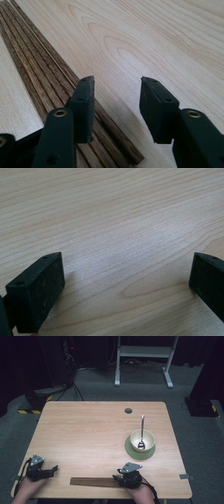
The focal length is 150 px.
<question>What depth would a depth sensor at the camera report for the outermost chopsticks at pixel (44, 80)? [m] Digits only.</question>
<answer>0.137</answer>
<question>What depth would a depth sensor at the camera report for point (1, 152)? [m] Digits only.</question>
<answer>0.052</answer>
<question>What depth would a depth sensor at the camera report for point (80, 136)? [m] Digits only.</question>
<answer>0.075</answer>
<question>What depth would a depth sensor at the camera report for point (150, 144)? [m] Digits only.</question>
<answer>0.109</answer>
<question>What depth would a depth sensor at the camera report for point (210, 81)? [m] Digits only.</question>
<answer>0.133</answer>
<question>What depth would a depth sensor at the camera report for point (93, 33)? [m] Digits only.</question>
<answer>0.166</answer>
<question>camera to point (100, 85) distance pls
[m] Digits only.</question>
<answer>0.134</answer>
<question>What distance is point (96, 52) from the camera at? [m] Digits only.</question>
<answer>0.153</answer>
